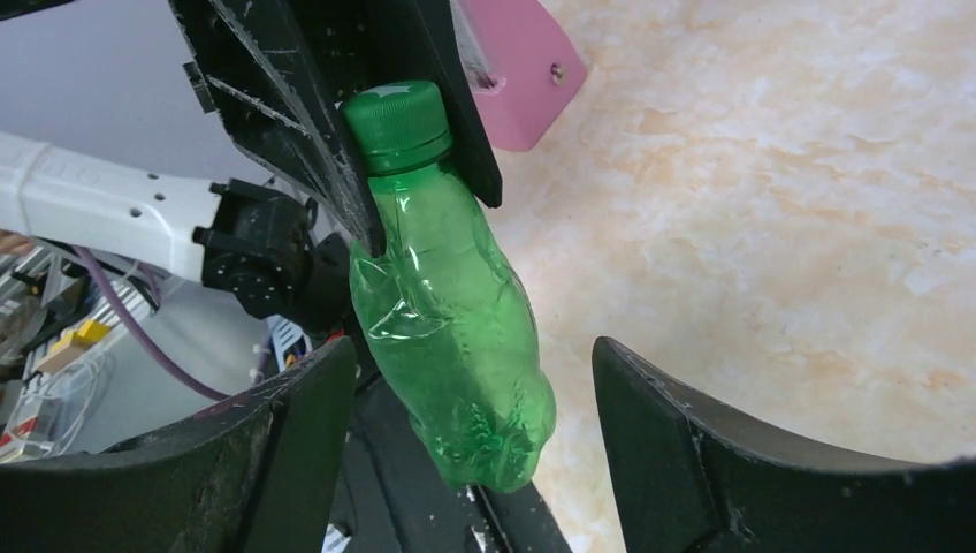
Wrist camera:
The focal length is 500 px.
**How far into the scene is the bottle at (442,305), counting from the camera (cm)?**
~14.5 cm

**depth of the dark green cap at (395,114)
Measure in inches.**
~5.0 in

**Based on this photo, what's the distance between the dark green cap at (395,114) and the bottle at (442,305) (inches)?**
~2.1 in

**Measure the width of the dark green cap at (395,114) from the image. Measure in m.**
~0.025 m

